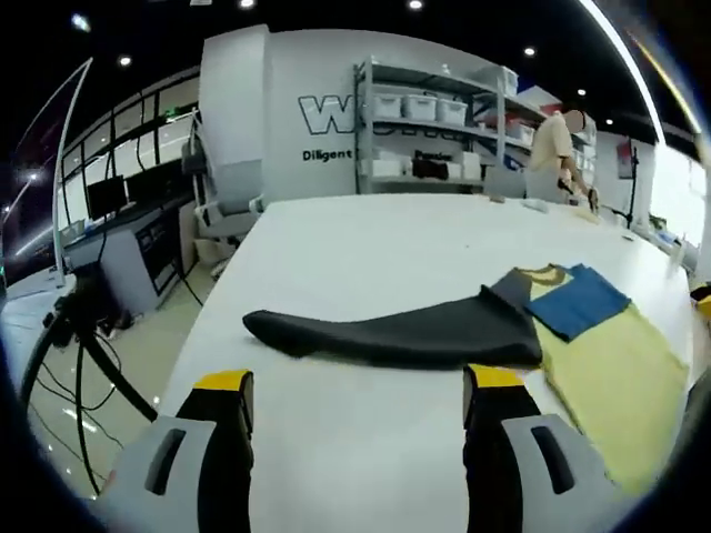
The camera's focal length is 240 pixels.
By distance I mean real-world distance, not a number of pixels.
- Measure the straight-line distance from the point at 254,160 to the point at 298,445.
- roughly 2.09 m
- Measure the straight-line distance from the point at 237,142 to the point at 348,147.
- roughly 1.16 m
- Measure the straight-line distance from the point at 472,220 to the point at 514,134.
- roughly 2.70 m
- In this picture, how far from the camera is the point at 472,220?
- roughly 0.64 m
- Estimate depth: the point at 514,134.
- roughly 2.17 m
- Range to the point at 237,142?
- roughly 1.78 m
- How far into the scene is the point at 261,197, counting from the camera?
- roughly 1.81 m
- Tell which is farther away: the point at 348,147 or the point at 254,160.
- the point at 348,147
